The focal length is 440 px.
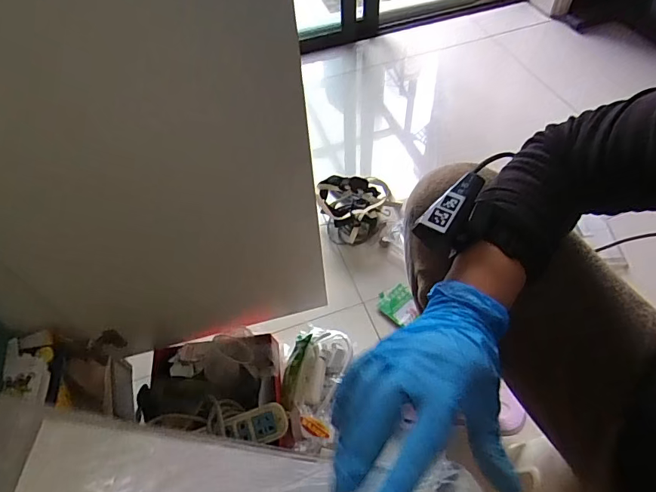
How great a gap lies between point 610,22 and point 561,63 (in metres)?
0.18

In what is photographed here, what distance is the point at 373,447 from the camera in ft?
0.80

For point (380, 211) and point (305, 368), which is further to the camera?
point (380, 211)

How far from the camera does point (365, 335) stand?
845mm

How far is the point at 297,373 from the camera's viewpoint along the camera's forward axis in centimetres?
80.1

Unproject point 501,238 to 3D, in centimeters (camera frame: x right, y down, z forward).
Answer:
(14.2, -0.6, 35.7)

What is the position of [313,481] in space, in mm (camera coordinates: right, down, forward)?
(-10, 161, 298)

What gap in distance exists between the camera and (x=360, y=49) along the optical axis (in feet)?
5.15

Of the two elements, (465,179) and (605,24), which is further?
(605,24)

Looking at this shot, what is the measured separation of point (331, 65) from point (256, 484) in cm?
155.6

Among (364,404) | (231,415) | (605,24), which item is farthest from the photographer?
(605,24)

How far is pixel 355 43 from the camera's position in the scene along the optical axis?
61.94 inches

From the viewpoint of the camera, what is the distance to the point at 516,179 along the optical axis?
380mm

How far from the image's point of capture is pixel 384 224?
105.4 centimetres

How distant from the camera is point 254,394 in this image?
2.407 ft

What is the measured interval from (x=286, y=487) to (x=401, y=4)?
168.8 centimetres

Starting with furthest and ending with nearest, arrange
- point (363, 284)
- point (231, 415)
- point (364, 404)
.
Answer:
point (363, 284), point (231, 415), point (364, 404)

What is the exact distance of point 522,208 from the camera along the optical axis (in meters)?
0.36

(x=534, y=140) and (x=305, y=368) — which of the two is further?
(x=305, y=368)

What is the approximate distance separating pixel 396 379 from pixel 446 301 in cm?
9.8

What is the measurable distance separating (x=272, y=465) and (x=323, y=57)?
4.955ft

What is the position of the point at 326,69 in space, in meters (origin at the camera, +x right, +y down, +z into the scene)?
(-0.005, -0.648, 1.602)

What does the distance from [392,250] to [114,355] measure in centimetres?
59.5
